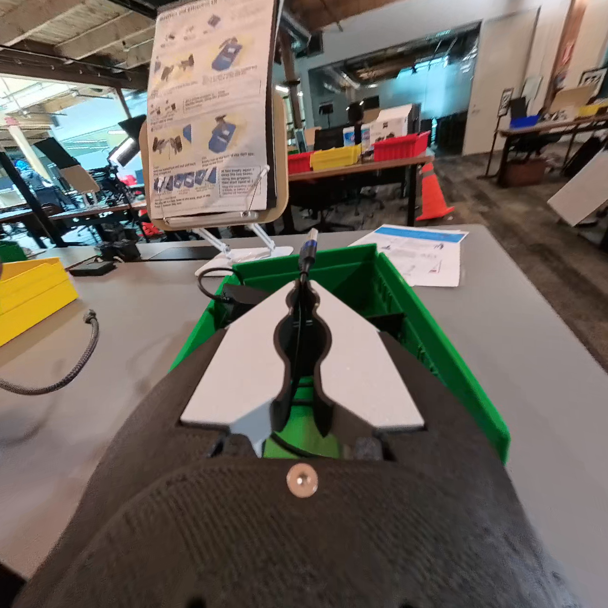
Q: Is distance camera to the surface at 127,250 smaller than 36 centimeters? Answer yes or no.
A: no
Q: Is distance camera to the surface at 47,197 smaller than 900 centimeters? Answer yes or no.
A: yes
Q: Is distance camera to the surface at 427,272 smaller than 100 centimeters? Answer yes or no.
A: yes
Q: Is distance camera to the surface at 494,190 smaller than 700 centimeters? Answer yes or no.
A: yes
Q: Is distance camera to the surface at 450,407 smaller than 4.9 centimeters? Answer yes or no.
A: no
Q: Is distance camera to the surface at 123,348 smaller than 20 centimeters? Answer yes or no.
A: no
